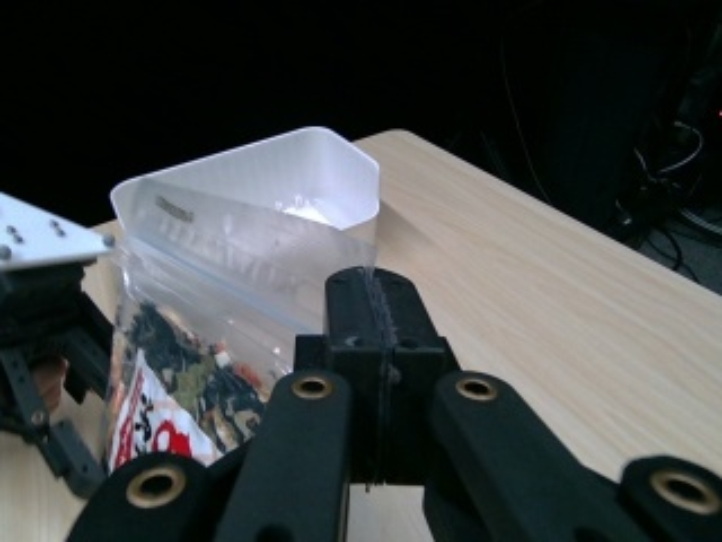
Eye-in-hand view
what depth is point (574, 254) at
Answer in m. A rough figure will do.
0.50 meters
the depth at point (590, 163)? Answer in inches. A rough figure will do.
55 inches
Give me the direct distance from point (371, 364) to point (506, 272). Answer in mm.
423 millimeters
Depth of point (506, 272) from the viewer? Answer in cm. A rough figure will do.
48 centimeters
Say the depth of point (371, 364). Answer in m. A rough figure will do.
0.08 meters
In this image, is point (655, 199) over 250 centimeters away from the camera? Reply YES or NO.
NO
